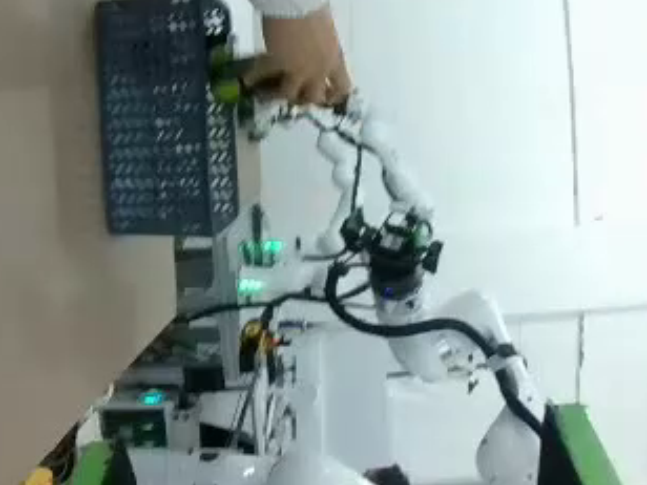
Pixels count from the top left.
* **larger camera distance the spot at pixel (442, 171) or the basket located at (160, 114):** spot at pixel (442, 171)
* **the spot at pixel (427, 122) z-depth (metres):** 4.37
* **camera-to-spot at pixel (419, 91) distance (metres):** 4.35
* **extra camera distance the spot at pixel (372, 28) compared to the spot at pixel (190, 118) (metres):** 3.49
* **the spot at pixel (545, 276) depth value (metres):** 4.42
